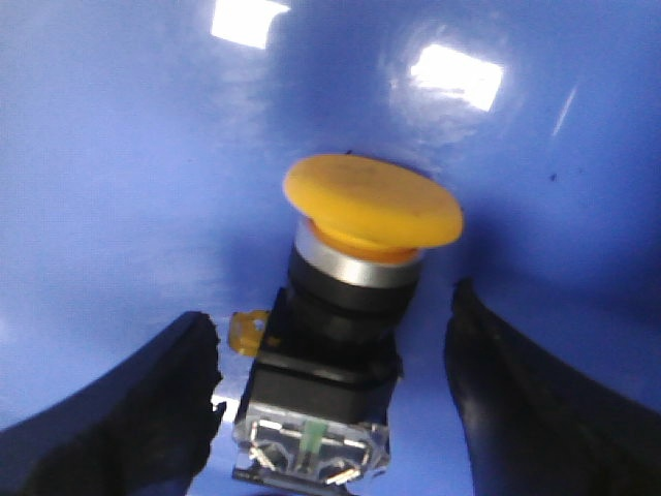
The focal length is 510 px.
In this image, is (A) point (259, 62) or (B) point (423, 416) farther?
(B) point (423, 416)

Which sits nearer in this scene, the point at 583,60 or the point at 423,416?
the point at 583,60

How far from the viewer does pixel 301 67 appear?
120 millimetres

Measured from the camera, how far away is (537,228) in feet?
0.417

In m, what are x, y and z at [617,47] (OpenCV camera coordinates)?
(0.063, -0.039, 0.113)

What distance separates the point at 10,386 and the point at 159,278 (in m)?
0.065

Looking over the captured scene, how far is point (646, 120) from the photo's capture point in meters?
0.117

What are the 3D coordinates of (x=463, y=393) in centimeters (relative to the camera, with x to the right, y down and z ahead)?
(2.9, 3.7, 11.3)

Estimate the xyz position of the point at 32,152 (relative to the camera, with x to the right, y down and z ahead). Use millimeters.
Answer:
(-76, -19, 130)

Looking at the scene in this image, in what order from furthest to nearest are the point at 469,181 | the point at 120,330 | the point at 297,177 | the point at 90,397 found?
the point at 120,330 → the point at 469,181 → the point at 297,177 → the point at 90,397

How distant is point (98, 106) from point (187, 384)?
7.1 cm

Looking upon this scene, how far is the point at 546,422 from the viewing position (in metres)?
0.077

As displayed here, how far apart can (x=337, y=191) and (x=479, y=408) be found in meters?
0.053

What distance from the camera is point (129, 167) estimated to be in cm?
13.0

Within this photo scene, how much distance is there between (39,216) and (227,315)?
0.056 metres

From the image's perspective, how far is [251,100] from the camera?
0.123 m

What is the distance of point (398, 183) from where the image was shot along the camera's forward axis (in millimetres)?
110

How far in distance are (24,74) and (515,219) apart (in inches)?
4.95

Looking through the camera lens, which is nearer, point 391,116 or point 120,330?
point 391,116

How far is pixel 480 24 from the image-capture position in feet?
0.375

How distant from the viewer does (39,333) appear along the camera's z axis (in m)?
0.149

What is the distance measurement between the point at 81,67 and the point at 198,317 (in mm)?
66

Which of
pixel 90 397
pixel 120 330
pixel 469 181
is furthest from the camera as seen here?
pixel 120 330
